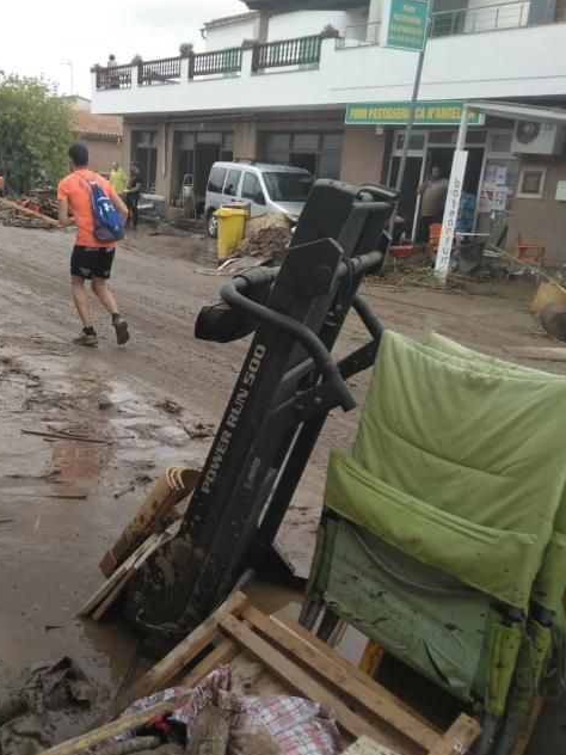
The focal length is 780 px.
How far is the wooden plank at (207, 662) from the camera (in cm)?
242.6
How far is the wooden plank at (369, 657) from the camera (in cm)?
255.1
